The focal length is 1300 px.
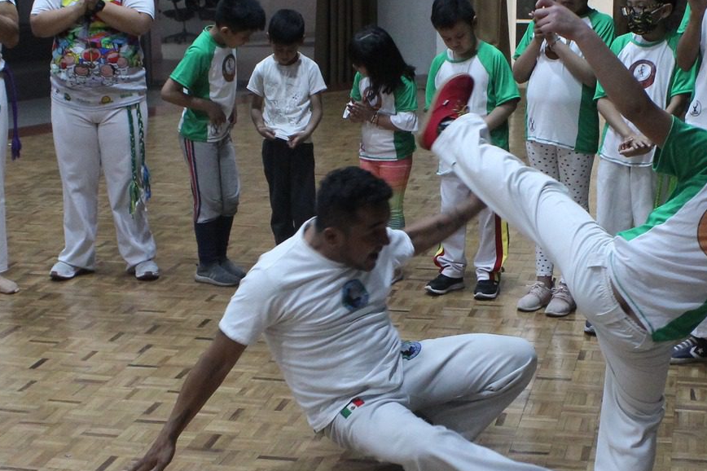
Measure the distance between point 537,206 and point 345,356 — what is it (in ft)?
2.54

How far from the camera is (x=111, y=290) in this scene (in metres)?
5.71

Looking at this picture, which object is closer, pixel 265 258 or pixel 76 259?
pixel 265 258

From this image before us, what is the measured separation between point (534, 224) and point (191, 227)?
152 inches

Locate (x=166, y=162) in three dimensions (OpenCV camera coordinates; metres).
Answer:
(-1.23, -0.47, 8.73)

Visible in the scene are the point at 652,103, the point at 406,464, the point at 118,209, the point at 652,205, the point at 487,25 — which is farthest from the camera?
the point at 487,25

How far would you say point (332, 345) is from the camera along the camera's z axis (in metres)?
3.65

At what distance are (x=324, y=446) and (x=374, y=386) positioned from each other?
0.46 metres

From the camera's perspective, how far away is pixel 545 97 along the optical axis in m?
5.16

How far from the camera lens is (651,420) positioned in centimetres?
303

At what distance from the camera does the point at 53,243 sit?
257 inches

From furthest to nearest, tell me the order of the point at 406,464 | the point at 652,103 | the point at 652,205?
the point at 652,205 > the point at 406,464 > the point at 652,103

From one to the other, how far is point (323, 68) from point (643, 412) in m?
10.00

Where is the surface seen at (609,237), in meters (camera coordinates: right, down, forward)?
(0.60, 0.00, 3.03)

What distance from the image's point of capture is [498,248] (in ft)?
18.0

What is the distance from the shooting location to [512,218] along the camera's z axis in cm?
331

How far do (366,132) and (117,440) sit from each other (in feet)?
6.49

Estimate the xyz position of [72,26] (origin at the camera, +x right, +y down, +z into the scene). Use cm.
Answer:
(-116, -86, 557)

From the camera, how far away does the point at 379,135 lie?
551 centimetres

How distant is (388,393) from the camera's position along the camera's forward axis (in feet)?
12.0

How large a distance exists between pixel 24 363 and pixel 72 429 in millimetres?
712

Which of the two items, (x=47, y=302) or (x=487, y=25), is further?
(x=487, y=25)

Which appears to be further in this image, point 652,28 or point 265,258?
point 652,28
